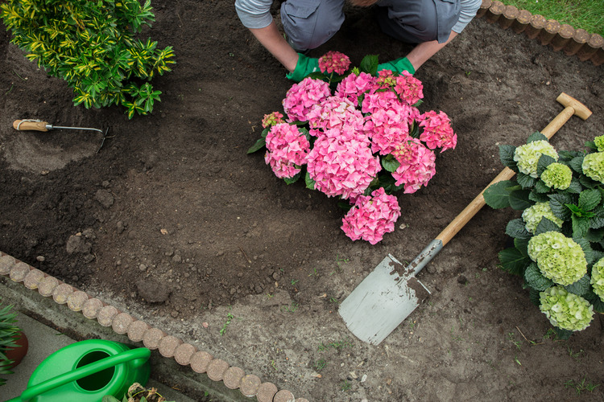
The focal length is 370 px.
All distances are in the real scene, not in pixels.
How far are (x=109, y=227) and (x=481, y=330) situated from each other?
7.40 feet

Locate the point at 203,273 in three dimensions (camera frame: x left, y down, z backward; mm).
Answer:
(576, 425, -2186)

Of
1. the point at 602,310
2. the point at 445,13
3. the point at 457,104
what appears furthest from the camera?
the point at 457,104

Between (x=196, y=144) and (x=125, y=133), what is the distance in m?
0.44

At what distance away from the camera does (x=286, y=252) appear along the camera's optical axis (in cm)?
224

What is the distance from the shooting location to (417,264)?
2.09 m

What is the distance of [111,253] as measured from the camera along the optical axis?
7.21 feet

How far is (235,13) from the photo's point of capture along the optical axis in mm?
2609

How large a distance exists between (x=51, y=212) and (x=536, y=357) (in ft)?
9.57

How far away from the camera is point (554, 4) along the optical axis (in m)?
2.82

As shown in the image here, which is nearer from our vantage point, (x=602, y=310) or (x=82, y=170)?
(x=602, y=310)

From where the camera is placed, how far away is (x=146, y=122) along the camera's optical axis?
7.80 feet

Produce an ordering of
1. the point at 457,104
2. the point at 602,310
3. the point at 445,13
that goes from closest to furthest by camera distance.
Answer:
the point at 602,310 < the point at 445,13 < the point at 457,104

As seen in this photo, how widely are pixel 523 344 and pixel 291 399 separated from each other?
1.35m

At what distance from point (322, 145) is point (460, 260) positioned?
114cm

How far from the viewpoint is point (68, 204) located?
2.23 m

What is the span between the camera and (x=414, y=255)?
2244mm

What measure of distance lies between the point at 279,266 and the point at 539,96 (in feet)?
6.88

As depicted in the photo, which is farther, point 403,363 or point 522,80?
point 522,80

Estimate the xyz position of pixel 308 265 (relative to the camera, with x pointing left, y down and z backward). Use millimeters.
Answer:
(-41, 386, -2230)

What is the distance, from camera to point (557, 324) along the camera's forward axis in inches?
68.6

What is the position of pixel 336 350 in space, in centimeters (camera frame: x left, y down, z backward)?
(-19, 85, -211)
